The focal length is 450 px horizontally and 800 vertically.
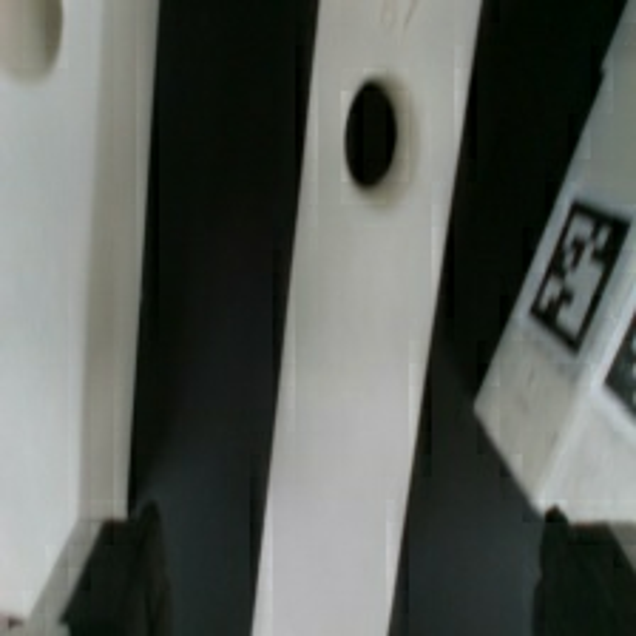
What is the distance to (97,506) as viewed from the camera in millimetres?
111

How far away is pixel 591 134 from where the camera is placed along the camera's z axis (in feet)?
0.373

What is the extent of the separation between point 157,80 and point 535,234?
10.2cm

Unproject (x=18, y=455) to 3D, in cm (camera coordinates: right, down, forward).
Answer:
(-6.6, 1.7, 9.7)

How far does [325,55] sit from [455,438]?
7.4 centimetres

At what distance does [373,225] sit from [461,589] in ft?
0.255

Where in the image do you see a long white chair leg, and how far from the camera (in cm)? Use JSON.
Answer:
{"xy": [356, 370], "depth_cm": 9.6}

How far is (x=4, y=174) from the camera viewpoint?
0.090 m

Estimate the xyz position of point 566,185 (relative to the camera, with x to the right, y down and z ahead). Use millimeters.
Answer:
(64, -19, 118)

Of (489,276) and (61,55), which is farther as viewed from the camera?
(489,276)

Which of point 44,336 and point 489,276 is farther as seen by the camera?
point 489,276

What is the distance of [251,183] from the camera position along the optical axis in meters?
0.119

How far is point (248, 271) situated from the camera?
0.400ft

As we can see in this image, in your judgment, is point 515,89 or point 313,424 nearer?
point 313,424

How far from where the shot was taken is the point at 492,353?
0.126 m

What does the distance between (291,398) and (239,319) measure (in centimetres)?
3.3

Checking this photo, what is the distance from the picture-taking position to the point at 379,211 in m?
0.092

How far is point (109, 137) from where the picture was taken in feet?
0.319
